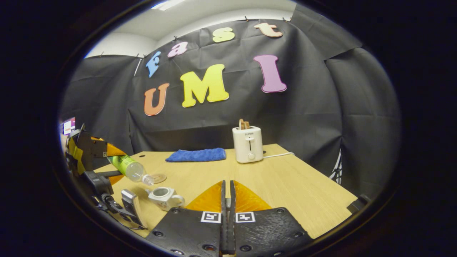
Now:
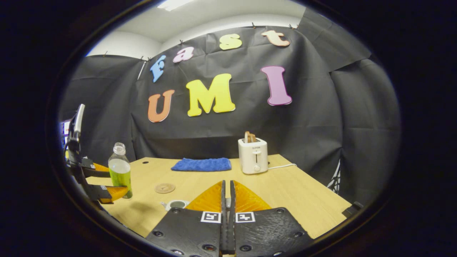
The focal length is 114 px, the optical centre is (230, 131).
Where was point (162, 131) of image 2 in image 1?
[158, 123]
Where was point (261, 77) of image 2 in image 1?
[255, 66]
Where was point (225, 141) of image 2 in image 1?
[220, 130]
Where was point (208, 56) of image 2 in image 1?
[202, 49]
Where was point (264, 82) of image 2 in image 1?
[257, 71]
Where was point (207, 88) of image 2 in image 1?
[201, 79]
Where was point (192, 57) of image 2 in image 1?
[186, 51]
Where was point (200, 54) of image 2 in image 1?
[193, 48]
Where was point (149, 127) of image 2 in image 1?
[145, 121]
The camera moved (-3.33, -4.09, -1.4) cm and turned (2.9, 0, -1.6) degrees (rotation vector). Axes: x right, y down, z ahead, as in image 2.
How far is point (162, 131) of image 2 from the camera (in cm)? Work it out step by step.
Same point in image 1: (158, 123)
Lens distortion: too large to triangulate
Depth ≈ 82.1 cm
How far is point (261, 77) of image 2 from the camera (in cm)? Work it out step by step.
Same point in image 1: (255, 66)
Lens distortion: too large to triangulate
Depth ≈ 64.6 cm
